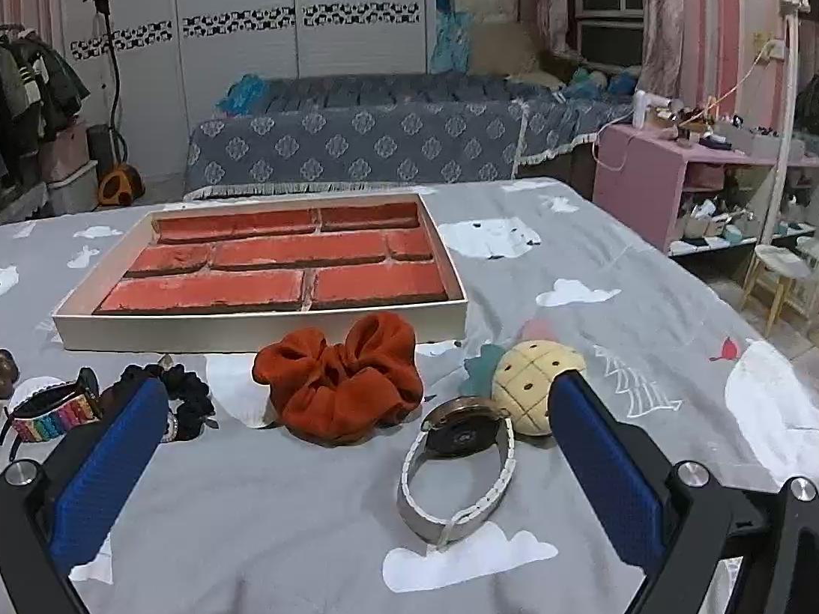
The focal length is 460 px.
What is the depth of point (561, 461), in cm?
21.3
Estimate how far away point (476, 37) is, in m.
3.390
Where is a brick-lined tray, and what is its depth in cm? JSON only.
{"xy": [231, 275], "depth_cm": 44.0}
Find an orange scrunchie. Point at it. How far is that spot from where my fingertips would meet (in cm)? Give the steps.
Where the fingertips would meet: pixel (357, 374), depth ≈ 12.9 cm
Orange scrunchie: pixel (327, 391), depth ≈ 25.4 cm
Forward = object depth − fingertip depth = 25.4 − 12.9 = 12.5 cm
Right of the fingertips ≈ -1.6 cm
Down from the fingertips ≈ 4.5 cm
Distance = √(forward² + right² + down²) = √(12.5² + (-1.6)² + 4.5²) = 13.4 cm
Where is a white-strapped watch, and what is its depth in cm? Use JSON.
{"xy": [464, 424], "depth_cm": 22.2}
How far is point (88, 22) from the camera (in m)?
2.945
